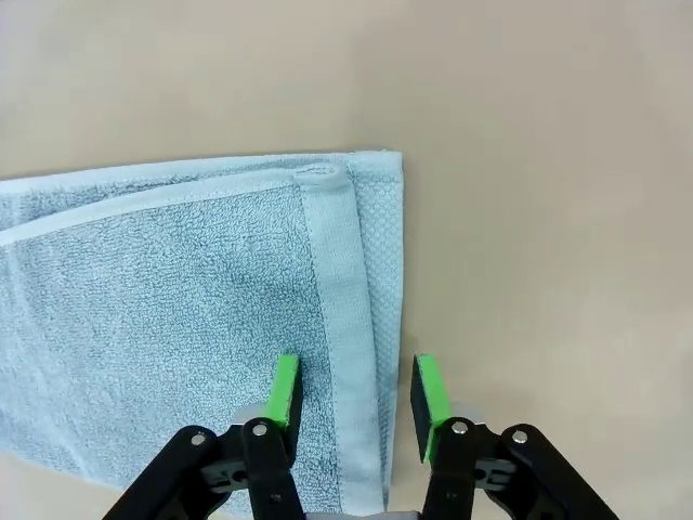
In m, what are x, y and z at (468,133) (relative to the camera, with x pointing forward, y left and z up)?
(0.133, -0.043, 0.050)

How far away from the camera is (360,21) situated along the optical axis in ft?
0.405

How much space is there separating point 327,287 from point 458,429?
7.2cm

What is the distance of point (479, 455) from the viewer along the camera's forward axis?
9.6cm

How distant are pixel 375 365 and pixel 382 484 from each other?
69 mm

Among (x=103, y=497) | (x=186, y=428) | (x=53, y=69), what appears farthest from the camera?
(x=103, y=497)

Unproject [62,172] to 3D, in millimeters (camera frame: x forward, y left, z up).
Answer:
(143, 132, 45)

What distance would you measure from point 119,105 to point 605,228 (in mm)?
209

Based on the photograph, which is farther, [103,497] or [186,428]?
[103,497]

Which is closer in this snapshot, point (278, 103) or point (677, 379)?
point (278, 103)

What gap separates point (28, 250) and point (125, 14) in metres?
0.124

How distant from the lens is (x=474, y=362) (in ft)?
0.516

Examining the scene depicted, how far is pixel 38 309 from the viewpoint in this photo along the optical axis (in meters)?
0.161

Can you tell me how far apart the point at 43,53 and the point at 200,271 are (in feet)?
0.464

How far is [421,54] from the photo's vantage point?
0.126m

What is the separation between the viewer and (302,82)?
0.131 m

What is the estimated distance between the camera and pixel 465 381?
0.160 meters

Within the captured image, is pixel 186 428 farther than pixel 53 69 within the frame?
No

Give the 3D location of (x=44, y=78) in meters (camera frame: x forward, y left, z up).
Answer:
(0.131, 0.147, 0.093)

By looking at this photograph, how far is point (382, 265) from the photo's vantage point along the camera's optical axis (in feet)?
0.480

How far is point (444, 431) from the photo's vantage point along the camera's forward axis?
0.337 ft

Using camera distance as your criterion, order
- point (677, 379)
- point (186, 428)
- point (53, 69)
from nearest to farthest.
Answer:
1. point (186, 428)
2. point (53, 69)
3. point (677, 379)
